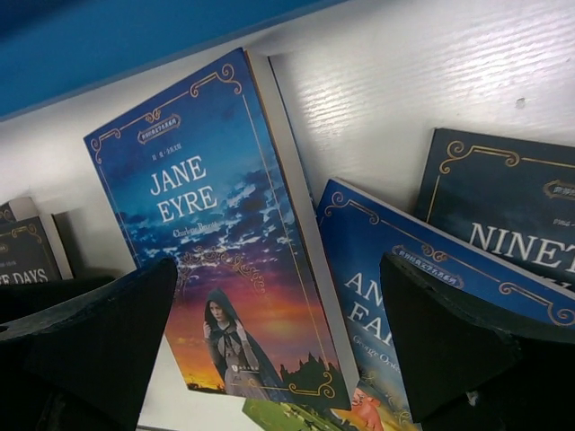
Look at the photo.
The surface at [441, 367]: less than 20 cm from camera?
yes

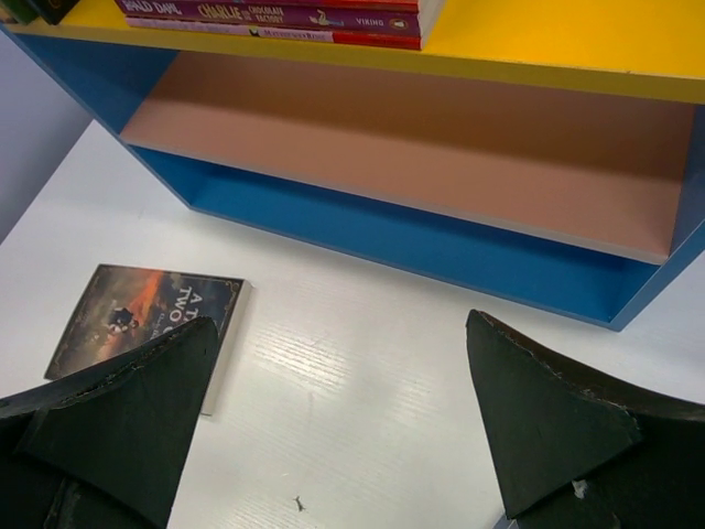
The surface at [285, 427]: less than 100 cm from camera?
yes

